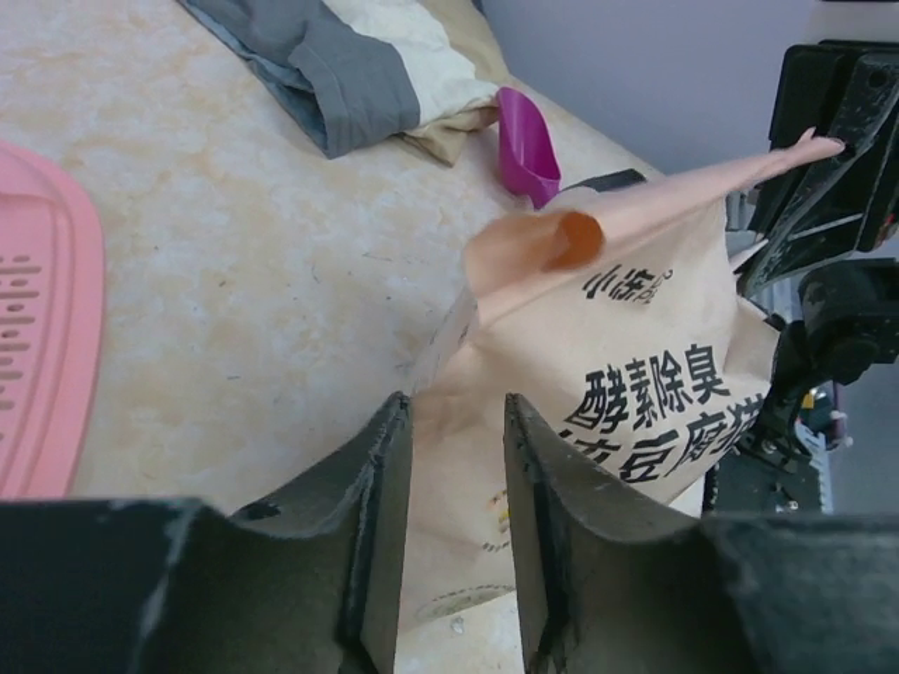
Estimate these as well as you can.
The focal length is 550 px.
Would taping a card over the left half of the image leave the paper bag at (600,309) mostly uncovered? yes
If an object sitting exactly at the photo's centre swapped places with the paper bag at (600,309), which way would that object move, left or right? right
